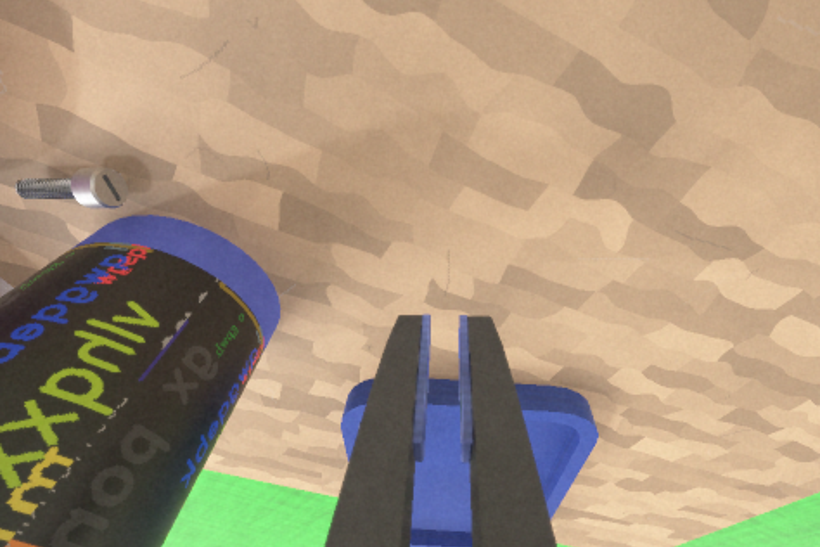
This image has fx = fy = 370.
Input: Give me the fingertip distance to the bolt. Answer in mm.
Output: 103 mm
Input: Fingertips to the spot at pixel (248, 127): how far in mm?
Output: 74 mm
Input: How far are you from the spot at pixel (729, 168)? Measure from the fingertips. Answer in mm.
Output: 88 mm
